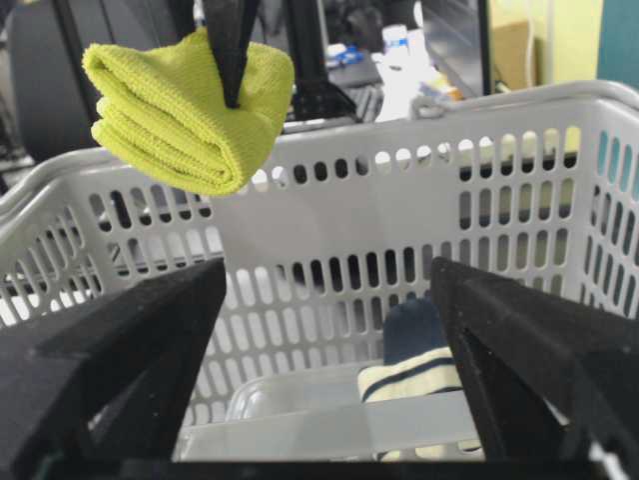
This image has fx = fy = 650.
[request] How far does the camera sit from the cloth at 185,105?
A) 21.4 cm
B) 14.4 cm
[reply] A
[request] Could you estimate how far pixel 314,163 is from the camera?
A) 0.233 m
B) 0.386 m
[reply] B
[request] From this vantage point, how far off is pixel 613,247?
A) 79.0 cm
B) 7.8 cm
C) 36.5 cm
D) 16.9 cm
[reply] C
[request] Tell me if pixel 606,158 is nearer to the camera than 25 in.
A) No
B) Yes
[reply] B
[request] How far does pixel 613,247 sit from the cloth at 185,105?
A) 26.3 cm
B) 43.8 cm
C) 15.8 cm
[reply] A
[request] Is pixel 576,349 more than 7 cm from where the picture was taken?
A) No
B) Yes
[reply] B
